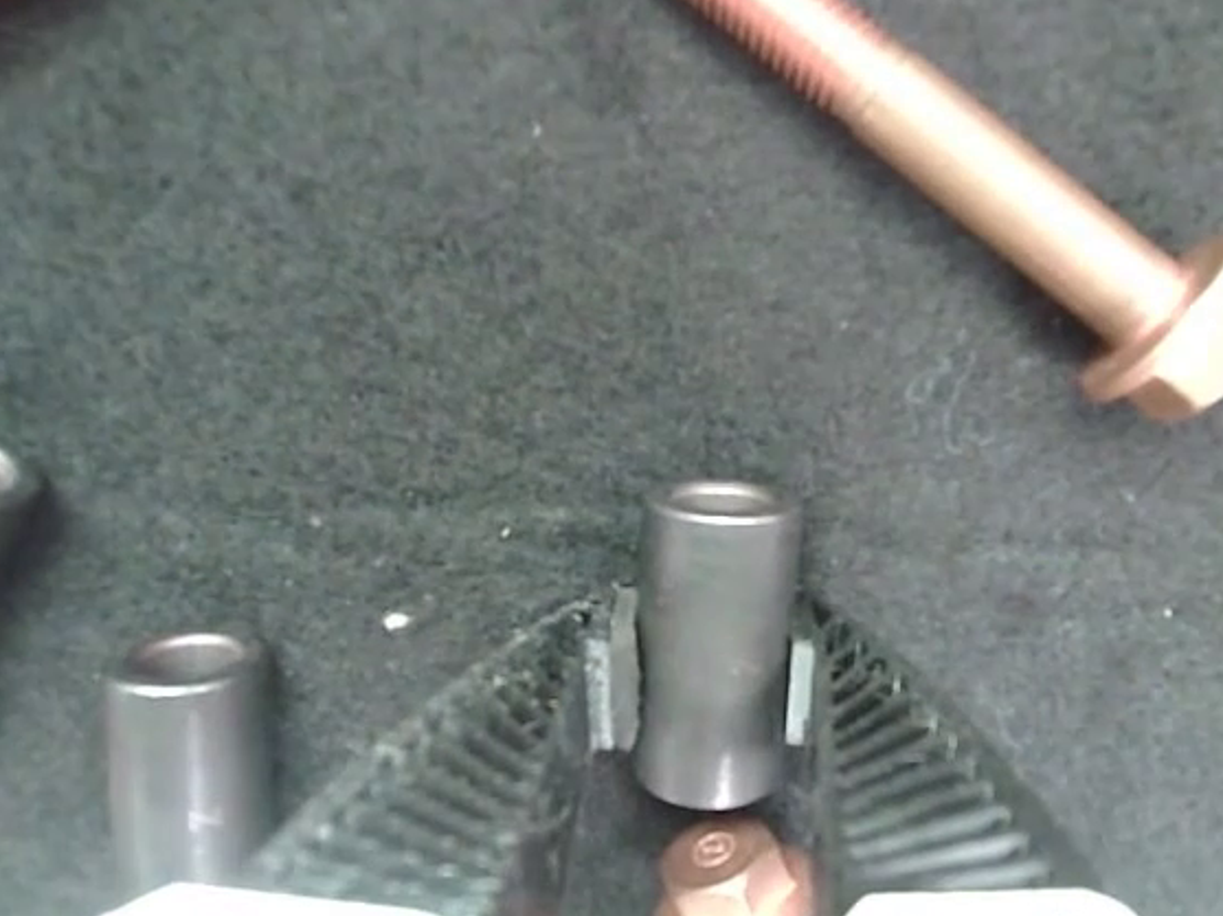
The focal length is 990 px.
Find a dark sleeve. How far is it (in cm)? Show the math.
Pixel: (719, 646)
Endpoints: (724, 811), (728, 482)
Size in the image = sqrt((728 - 724)**2 + (811 - 482)**2) = 329 px
True size ~ 3.7 cm
Distance from the camera = focal length * true size / size in the image = 990 * 3.7 / 329 = 11.1 cm
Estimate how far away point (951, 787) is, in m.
0.09
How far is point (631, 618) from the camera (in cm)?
11.4
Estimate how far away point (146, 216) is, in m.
0.11
